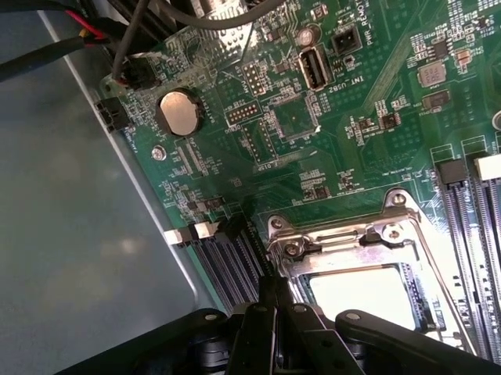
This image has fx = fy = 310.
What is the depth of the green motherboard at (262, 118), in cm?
13.3
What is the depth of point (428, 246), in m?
0.130
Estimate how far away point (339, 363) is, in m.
0.074
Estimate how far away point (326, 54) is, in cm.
11.4
